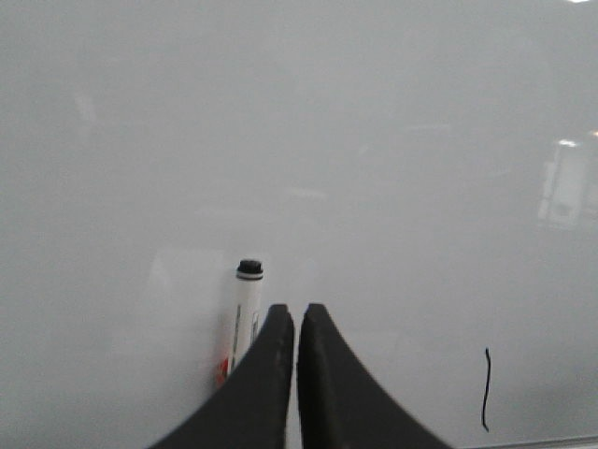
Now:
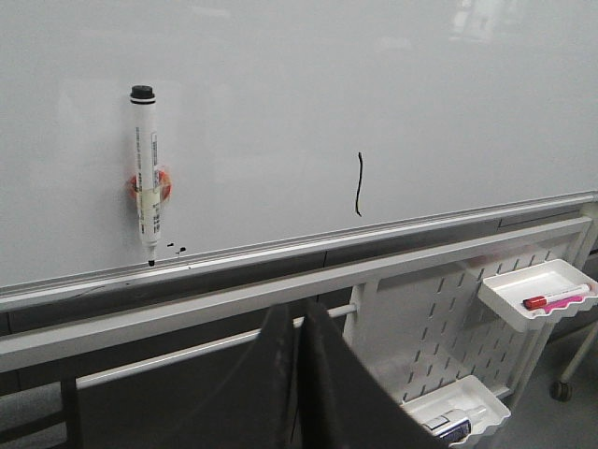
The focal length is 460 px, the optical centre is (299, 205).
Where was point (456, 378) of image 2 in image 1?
out of view
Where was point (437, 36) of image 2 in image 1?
[574, 220]
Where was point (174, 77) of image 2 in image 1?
[284, 250]
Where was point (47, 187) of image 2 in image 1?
[127, 369]
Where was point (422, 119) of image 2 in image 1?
[560, 312]
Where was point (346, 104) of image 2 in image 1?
[470, 289]
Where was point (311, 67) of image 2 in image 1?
[432, 247]
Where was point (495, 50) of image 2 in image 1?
out of view
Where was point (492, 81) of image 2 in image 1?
out of view
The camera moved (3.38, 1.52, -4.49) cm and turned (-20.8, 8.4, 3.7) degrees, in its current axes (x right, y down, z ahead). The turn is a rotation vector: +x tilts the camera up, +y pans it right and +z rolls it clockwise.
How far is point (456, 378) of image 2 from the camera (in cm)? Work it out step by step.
Same point in image 1: out of view, so can't triangulate
Estimated depth ≈ 78.4 cm
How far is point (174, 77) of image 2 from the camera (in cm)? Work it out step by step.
Same point in image 1: (284, 250)
Lens distortion: small
Corrected for the turn = (284, 250) rotated by (20.8, -8.4, -3.7) degrees = (211, 82)
Disparity in x = 211 - 174 = 37 px
Pixels from centre = 211 - 299 = -88 px
Depth = (focal length * move right - pixels from centre * move ahead) / disparity = (460 * 3.38 - (-88) * (-4.49)) / 37 = (1554.8 - 395.12) / 37 = 1159.68 / 37 = 31.3 cm
